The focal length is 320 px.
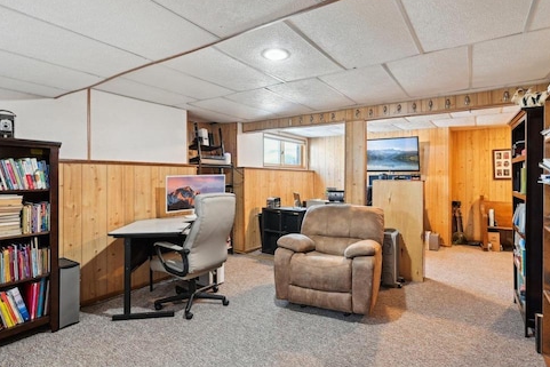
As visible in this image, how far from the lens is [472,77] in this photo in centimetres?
282

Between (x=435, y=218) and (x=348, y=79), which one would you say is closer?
(x=348, y=79)

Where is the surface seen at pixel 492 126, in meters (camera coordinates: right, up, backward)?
(4.00, 1.05, -5.62)

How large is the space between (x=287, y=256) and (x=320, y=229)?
59 centimetres

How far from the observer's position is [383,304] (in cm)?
319

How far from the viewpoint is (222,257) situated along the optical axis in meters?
3.28

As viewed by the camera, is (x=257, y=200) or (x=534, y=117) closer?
(x=534, y=117)

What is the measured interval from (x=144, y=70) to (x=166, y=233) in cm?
146

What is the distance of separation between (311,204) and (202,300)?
237 cm

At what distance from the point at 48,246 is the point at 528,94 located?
410 centimetres

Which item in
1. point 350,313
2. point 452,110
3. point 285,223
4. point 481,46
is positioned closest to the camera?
point 481,46

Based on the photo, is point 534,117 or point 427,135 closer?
point 534,117

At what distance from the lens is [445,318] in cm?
284

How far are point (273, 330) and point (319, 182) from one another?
5079 millimetres

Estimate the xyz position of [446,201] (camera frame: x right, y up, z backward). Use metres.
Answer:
(3.20, -0.33, -5.77)

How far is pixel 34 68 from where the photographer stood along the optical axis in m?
2.48

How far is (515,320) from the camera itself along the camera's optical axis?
2.75 m

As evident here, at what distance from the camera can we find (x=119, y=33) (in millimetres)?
1972

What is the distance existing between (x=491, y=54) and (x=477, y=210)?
4.46 metres

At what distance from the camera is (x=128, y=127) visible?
3.85 m

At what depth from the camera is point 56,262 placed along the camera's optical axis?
2809mm

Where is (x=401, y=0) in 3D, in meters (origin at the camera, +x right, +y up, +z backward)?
(0.66, 0.95, -1.60)

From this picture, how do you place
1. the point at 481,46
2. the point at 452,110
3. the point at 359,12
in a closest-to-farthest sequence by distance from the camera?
1. the point at 359,12
2. the point at 481,46
3. the point at 452,110
